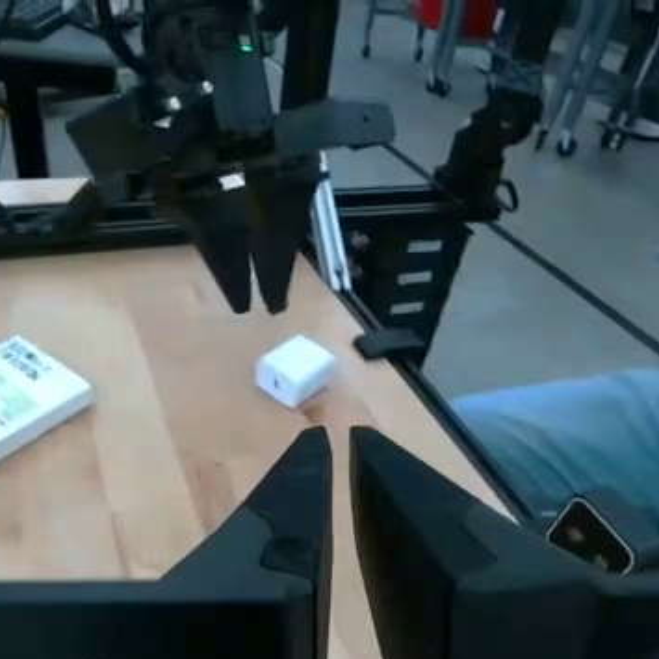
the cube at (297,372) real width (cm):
5.1
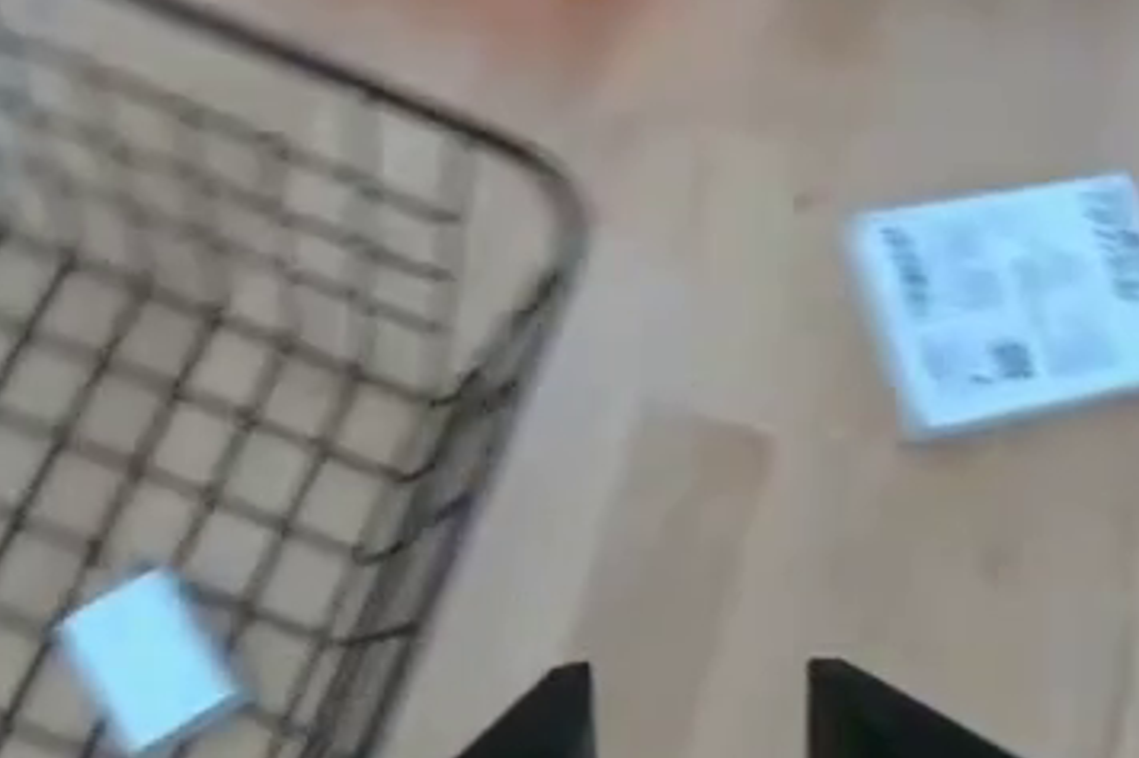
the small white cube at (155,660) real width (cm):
3.6
